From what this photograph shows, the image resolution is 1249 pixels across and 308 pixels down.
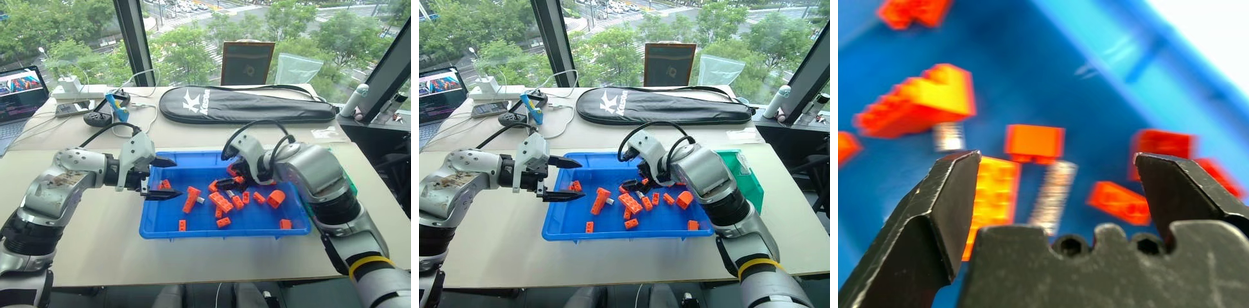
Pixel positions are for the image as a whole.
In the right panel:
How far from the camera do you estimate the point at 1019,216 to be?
5.82 inches

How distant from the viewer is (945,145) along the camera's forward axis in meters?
0.155

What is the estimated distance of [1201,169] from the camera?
7.5 centimetres

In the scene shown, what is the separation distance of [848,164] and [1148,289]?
0.184 m

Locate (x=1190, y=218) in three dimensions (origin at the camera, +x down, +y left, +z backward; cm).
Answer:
(1.8, -4.2, -7.0)

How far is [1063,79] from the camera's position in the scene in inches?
6.34

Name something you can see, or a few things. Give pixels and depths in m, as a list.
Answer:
- bare battery (1053, 195): 0.149 m

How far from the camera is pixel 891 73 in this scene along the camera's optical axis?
168 mm

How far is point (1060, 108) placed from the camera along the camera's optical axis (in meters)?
0.159

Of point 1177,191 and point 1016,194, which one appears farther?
point 1016,194

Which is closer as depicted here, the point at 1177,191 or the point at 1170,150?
the point at 1177,191

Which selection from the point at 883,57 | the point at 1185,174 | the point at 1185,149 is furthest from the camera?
the point at 883,57

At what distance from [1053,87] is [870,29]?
136 mm

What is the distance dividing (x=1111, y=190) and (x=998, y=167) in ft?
0.212

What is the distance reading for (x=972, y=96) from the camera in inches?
6.39

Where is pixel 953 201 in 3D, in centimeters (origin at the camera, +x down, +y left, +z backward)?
(1.4, 2.4, -7.1)

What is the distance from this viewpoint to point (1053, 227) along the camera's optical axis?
146 mm

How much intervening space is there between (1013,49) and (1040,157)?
7.4 centimetres
